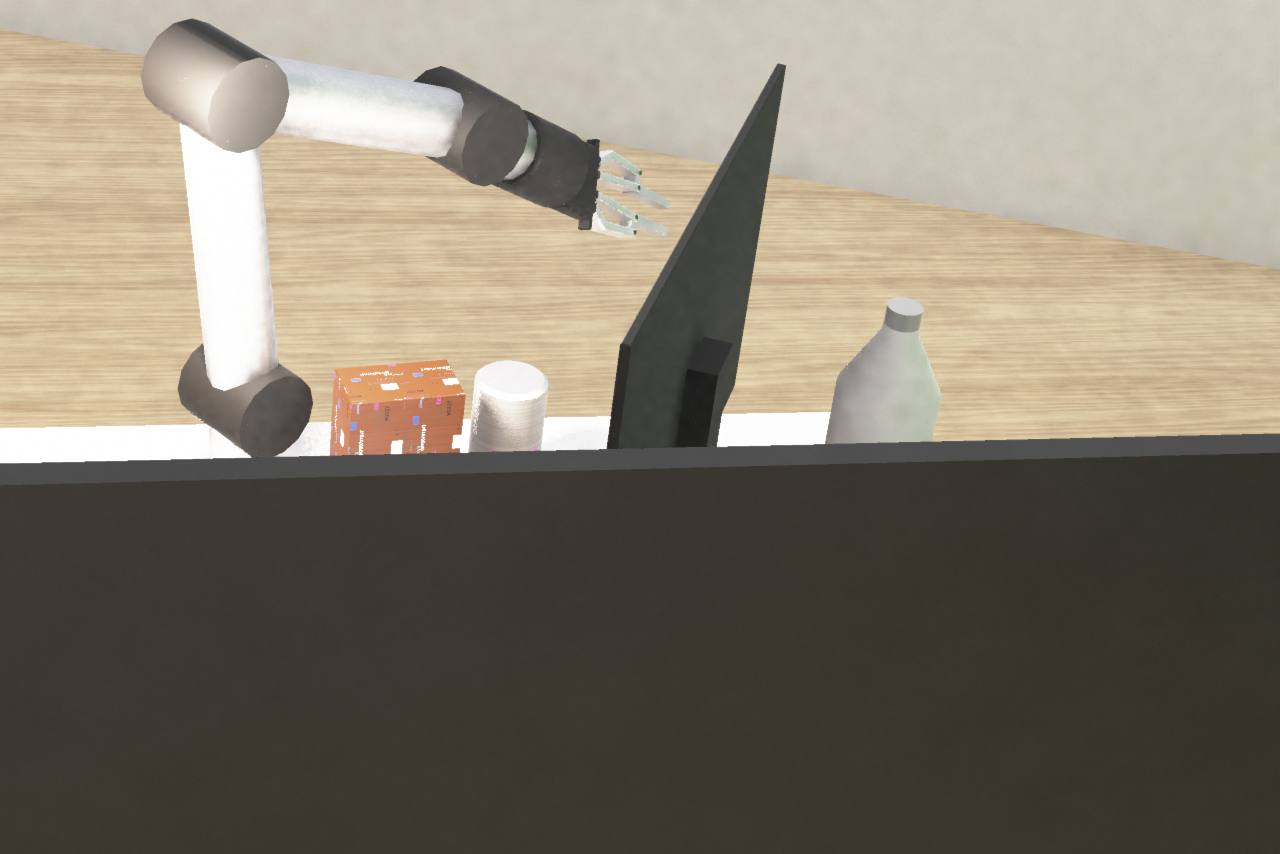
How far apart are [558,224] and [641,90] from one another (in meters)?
0.40

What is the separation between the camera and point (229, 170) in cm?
193.3

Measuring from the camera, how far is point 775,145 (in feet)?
15.45

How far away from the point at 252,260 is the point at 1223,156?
2.94 m

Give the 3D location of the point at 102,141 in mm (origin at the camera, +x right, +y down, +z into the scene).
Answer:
(-988, -525, 4524)

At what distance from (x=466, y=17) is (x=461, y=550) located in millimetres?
3488

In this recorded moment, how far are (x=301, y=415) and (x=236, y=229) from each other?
203 mm

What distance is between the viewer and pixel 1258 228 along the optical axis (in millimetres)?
4614

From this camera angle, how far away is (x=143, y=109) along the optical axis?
4.66 m

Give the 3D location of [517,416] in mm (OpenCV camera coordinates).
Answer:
(-109, -9, 2184)

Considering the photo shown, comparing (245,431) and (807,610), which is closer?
(807,610)

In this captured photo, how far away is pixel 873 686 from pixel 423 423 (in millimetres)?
740

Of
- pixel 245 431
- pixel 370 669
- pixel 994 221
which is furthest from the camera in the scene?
pixel 994 221

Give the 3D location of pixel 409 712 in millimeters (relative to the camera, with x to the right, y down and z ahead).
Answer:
(-128, 158, 1367)

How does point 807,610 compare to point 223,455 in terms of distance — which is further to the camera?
point 223,455

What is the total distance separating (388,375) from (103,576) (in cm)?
83.0

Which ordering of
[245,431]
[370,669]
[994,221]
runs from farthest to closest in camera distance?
1. [994,221]
2. [245,431]
3. [370,669]

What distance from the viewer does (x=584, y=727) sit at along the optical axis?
4.596 ft

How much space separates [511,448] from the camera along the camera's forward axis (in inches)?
86.66

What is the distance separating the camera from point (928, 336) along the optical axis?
13.996ft

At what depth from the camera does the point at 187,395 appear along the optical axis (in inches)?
82.43

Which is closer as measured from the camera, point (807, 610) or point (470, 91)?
point (807, 610)

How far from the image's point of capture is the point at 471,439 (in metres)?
2.22
